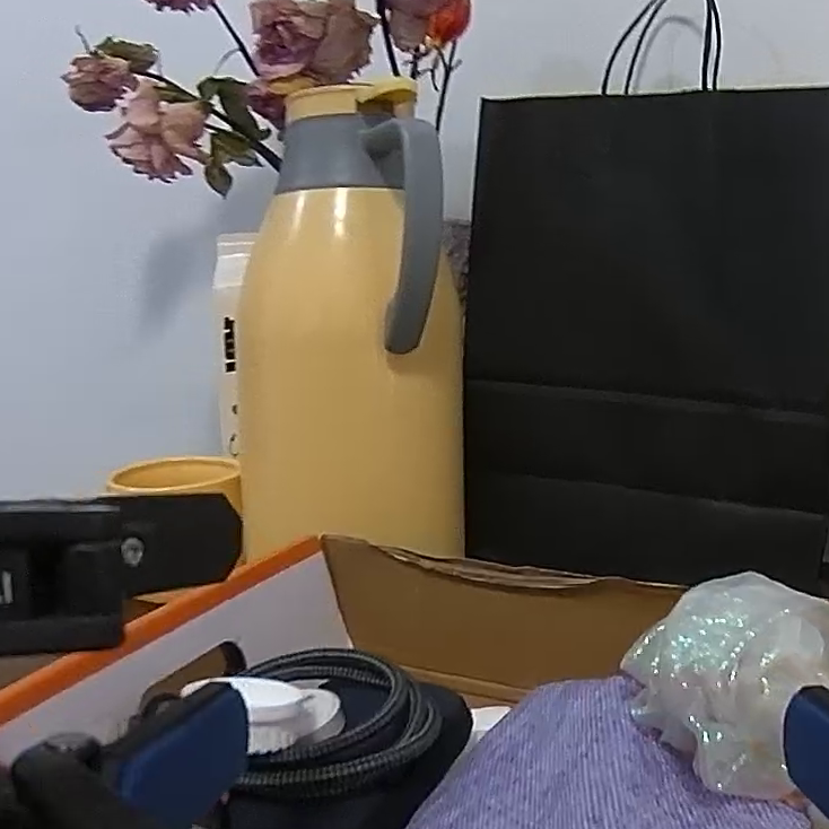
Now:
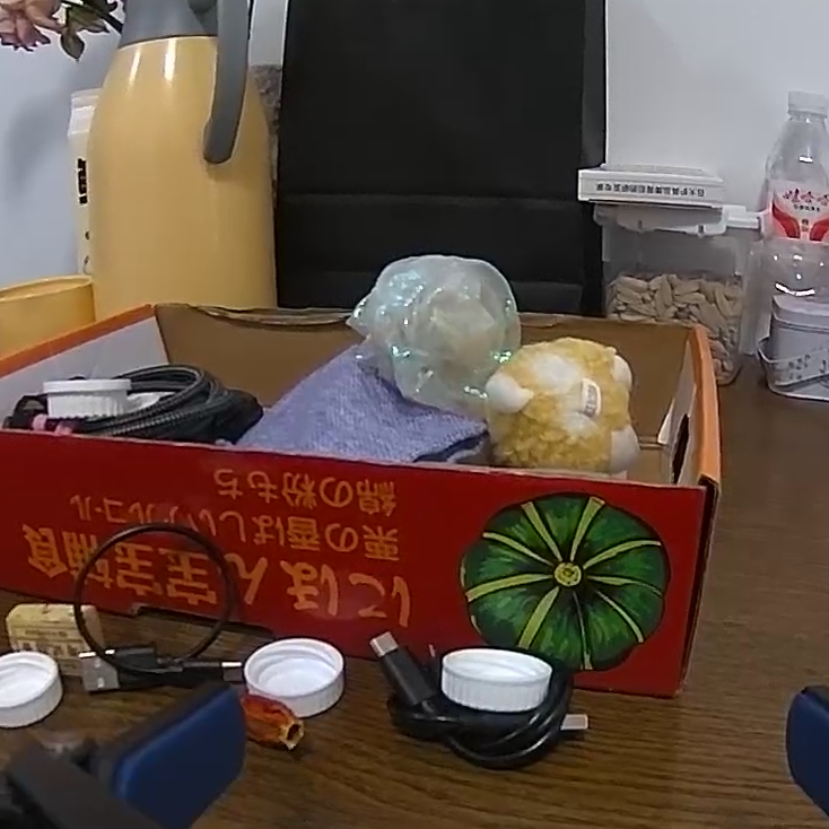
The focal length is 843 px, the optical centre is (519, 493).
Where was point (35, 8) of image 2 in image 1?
[174, 133]
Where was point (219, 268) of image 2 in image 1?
[399, 480]
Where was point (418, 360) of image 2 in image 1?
[733, 745]
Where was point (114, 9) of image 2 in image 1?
[268, 138]
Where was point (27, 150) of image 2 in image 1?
[166, 285]
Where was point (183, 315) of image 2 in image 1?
[360, 555]
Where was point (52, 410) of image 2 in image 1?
hidden
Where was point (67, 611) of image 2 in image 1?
out of view
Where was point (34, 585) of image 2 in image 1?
out of view
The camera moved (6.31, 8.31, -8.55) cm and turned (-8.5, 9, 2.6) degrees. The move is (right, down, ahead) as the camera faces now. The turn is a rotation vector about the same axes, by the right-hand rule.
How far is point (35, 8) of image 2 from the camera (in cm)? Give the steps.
Match in image 1: (174, 133)
Lens distortion: too large to triangulate
Depth by eye ≈ 51.1 cm
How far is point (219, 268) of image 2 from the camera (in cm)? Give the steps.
Match in image 1: (399, 480)
Lens distortion: too large to triangulate
Depth by eye ≈ 53.8 cm
